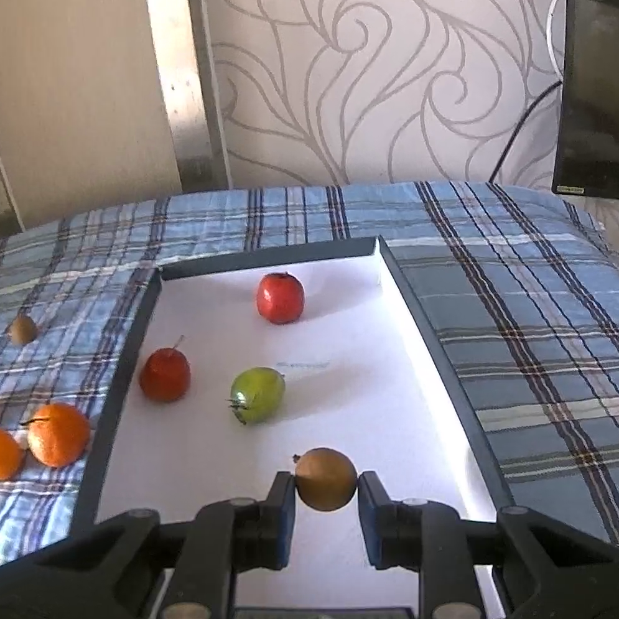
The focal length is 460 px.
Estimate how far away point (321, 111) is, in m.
0.552
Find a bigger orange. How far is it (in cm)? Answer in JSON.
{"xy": [58, 428], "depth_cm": 23.2}
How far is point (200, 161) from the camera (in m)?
0.537
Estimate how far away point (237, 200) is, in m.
0.475
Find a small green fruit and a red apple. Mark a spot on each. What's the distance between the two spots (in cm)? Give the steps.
Small green fruit: pixel (258, 389), depth ≈ 23.9 cm
Red apple: pixel (279, 294), depth ≈ 30.6 cm
Difference across the image ≈ 6.1 cm
Depth difference = 30.6 − 23.9 = 6.7 cm
Total distance = √(difference across the image² + depth difference²) = √(6.1² + 6.7²) = 9.1 cm
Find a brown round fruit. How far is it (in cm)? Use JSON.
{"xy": [323, 474], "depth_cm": 13.2}
